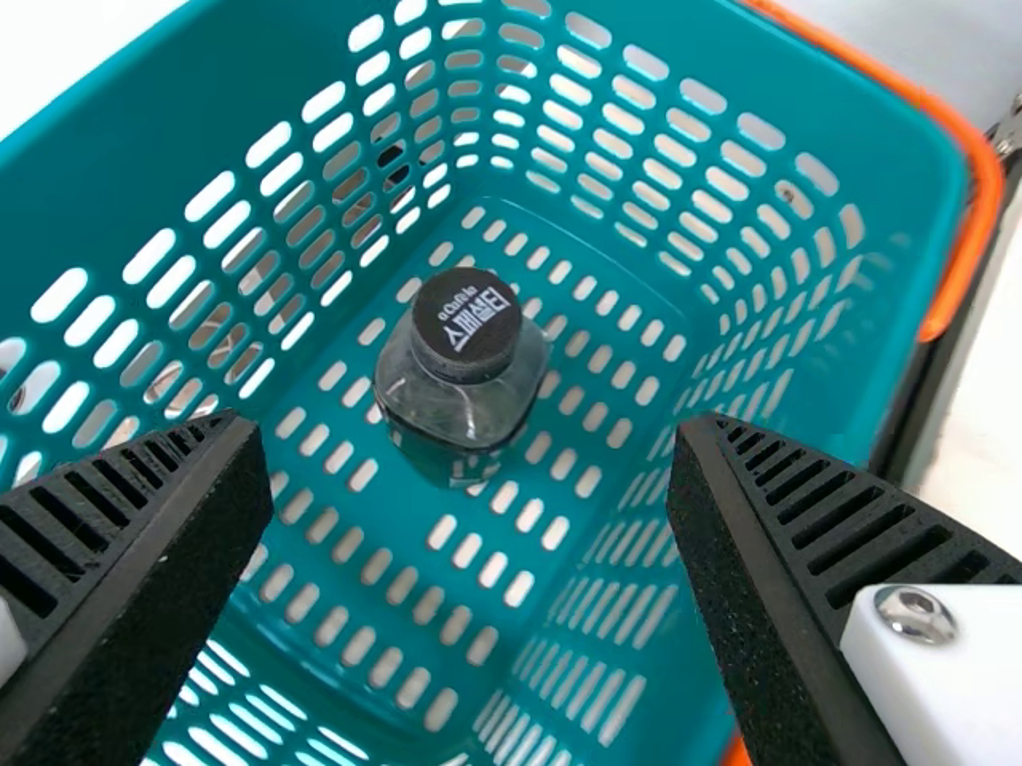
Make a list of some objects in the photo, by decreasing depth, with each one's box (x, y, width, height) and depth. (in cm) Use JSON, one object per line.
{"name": "teal plastic basket", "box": [0, 0, 966, 766], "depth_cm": 35.9}
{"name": "clear bottle", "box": [374, 268, 175, 219], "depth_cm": 22.3}

